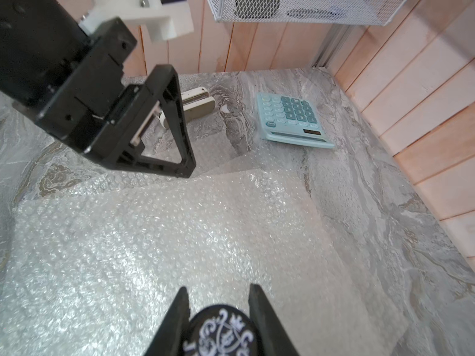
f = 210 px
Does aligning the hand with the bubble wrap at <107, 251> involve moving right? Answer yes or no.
no

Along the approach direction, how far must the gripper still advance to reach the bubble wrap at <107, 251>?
0.124 m

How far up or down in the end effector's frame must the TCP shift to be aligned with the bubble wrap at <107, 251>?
0.096 m down

